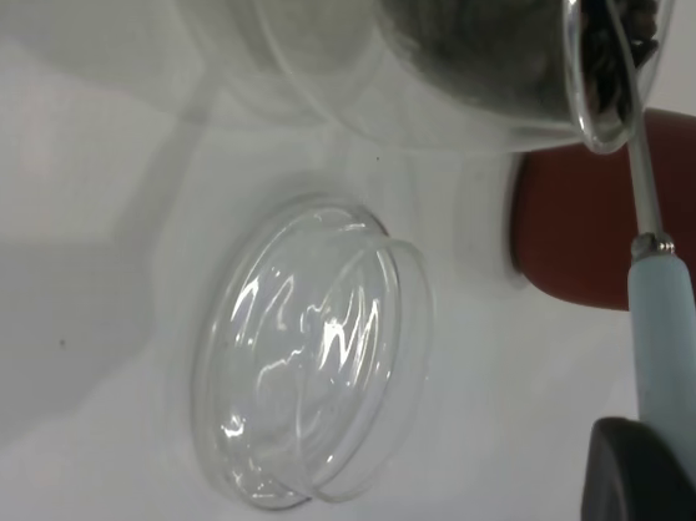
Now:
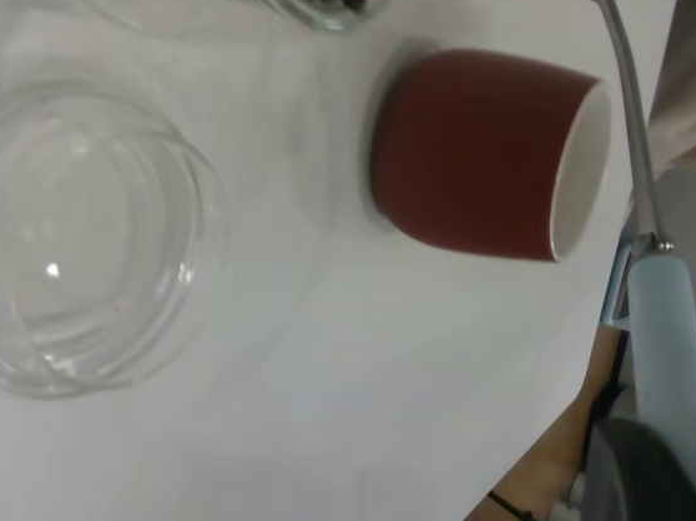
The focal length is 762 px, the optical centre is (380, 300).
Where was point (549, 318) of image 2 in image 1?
[631, 345]
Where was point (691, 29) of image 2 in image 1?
out of view
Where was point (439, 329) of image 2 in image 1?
[553, 374]
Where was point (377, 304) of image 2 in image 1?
[509, 360]
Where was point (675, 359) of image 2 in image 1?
moved
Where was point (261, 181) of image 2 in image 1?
[431, 259]
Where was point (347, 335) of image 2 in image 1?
[486, 395]
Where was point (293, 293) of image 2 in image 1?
[450, 362]
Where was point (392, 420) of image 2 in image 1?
[516, 471]
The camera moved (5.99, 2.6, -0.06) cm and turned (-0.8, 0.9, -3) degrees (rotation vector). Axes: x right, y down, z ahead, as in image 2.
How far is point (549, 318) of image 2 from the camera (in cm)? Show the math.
Match in image 1: (631, 345)
Lens distortion: small
With the camera's turn undone = (631, 345) rotated by (0.8, -0.9, 3) degrees = (615, 347)
Parallax in x = 615 − 549 = 66 px
Pixels from centre = 615 − 380 = 235 px
Depth = (focal length × move right − pixels from centre × move ahead) ÷ parallax = (762 × 5.99 − 235 × (-0.06)) ÷ 66 = (4564.38 − (-14.1)) ÷ 66 = 4578.48 ÷ 66 = 69.4 cm
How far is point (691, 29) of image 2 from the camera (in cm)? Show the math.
Match in image 1: out of view, so can't triangulate
Estimated depth ≈ 96.0 cm
